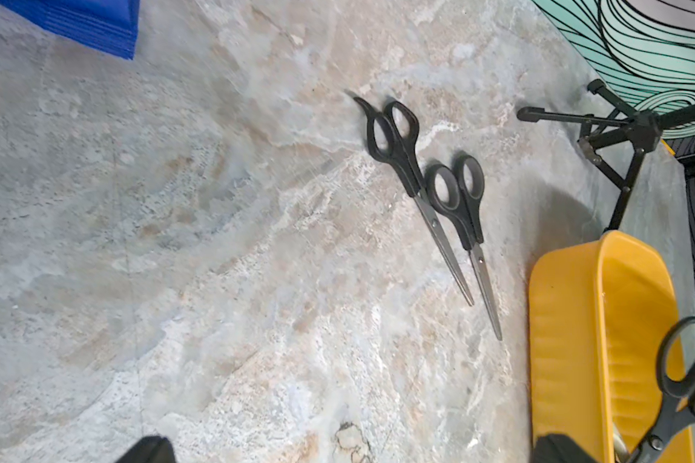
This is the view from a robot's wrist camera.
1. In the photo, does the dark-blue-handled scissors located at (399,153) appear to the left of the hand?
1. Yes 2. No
2
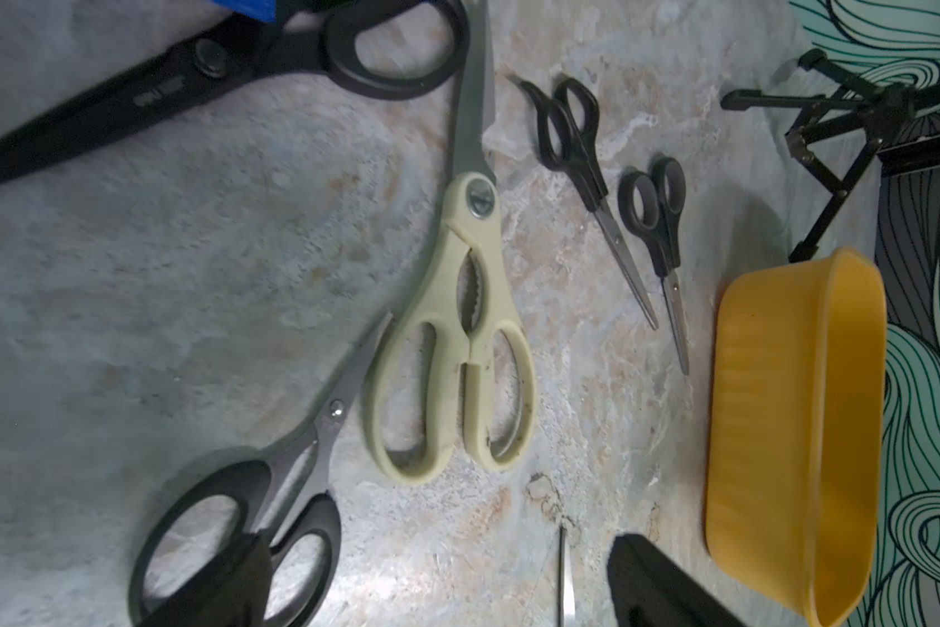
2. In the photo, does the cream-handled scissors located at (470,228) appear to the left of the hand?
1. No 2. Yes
1
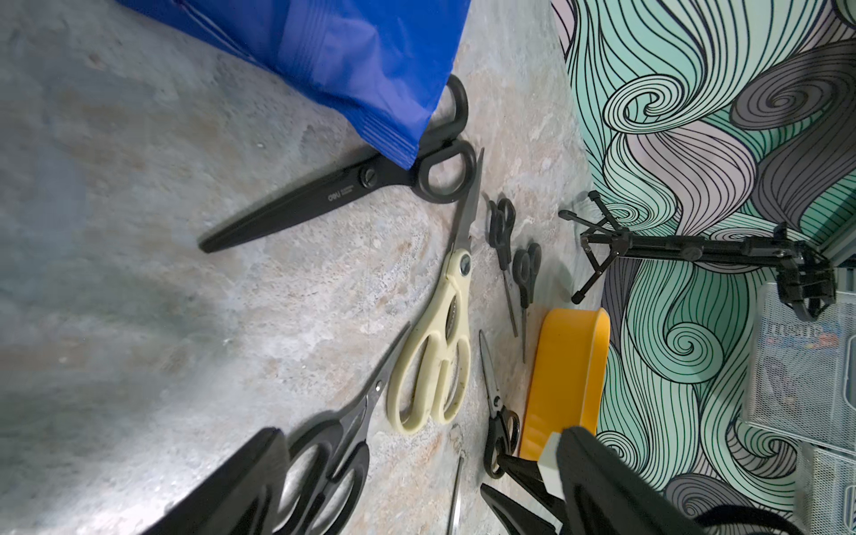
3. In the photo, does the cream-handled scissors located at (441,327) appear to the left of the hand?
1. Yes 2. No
2
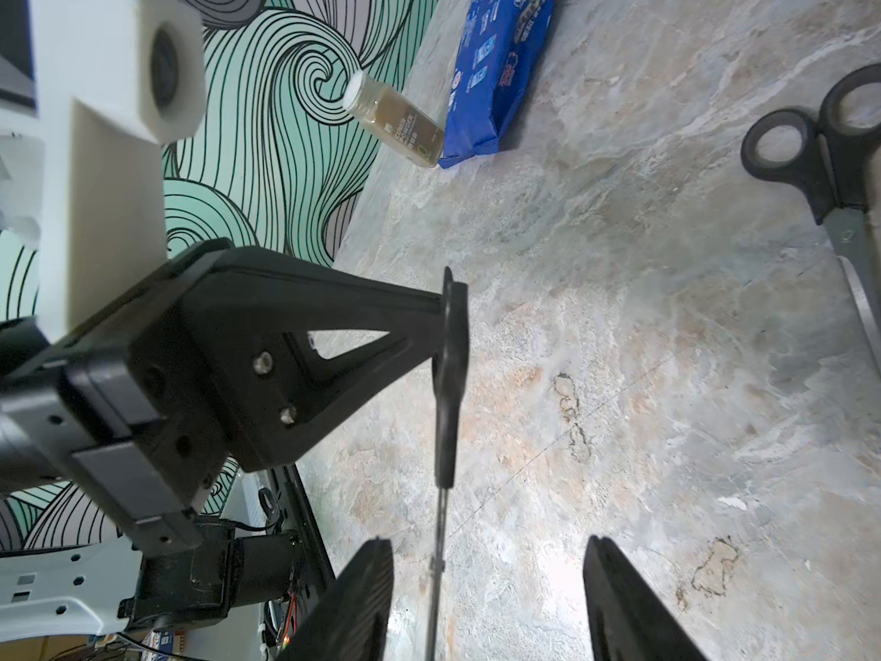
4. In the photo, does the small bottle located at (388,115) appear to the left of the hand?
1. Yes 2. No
1
